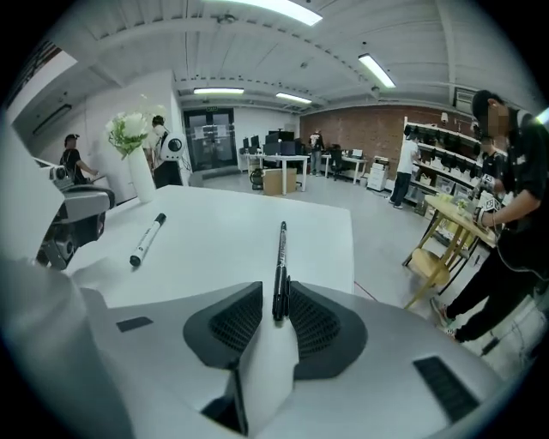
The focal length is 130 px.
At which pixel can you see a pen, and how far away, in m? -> [280, 249], 0.14 metres
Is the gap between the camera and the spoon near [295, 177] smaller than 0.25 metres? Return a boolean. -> Not visible.
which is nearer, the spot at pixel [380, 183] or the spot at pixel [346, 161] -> The spot at pixel [380, 183].
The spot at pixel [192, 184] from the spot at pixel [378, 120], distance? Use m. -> Approximately 5.29 metres.
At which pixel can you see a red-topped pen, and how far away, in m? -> Red-topped pen not found.
